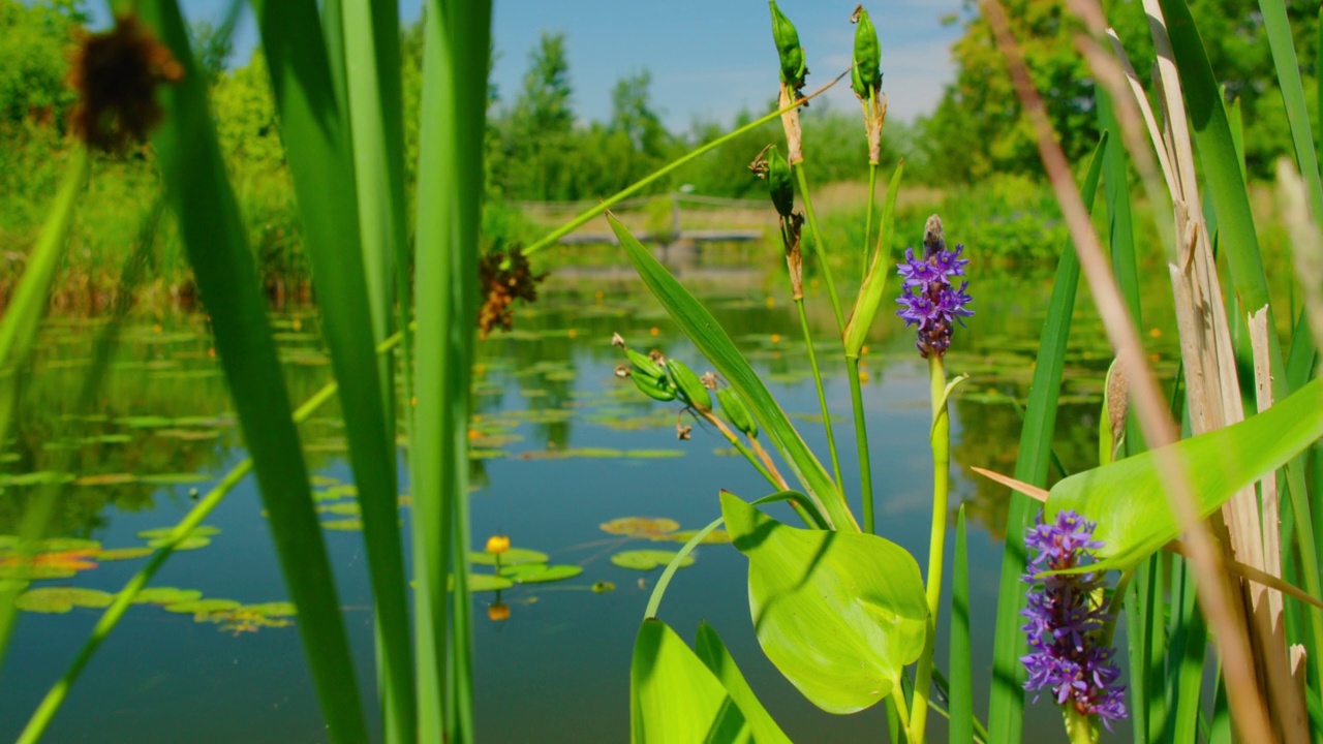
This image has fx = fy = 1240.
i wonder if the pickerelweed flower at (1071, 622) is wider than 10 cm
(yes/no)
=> no
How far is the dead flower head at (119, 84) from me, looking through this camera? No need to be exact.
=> about 32 cm
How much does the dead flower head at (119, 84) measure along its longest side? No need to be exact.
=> about 3 cm
